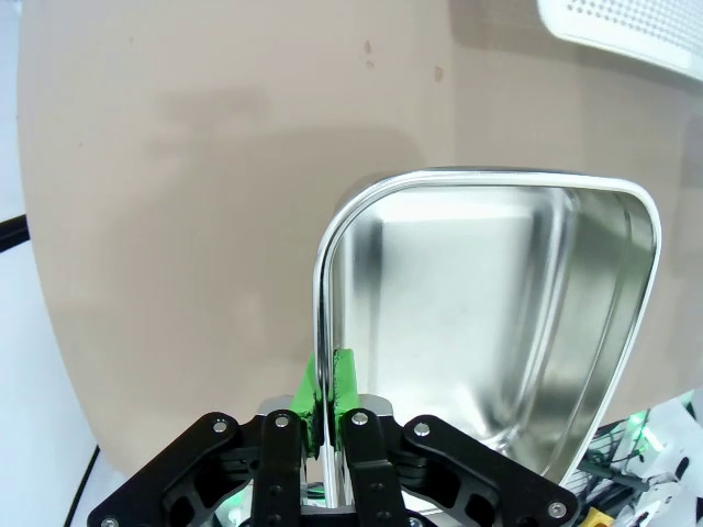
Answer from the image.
I need the depth offset of the point at (76, 68) relative to the point at (210, 432), please. (in centimeters) Return JSON.
Answer:
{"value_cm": 14.9}
Depth estimate for the point at (154, 188), please. (in centimeters) Return JSON.
Answer:
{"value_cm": 29.1}
Which of these is closer to the viewer: the point at (642, 472) or the point at (101, 237)? Return JSON.
Answer:
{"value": "point at (101, 237)"}
Estimate depth: the point at (398, 120). (in centimeters) Return JSON.
Answer:
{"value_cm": 29.4}
I'm checking: the point at (639, 137) further than 10 cm from the camera? Return JSON.
Answer:
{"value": true}
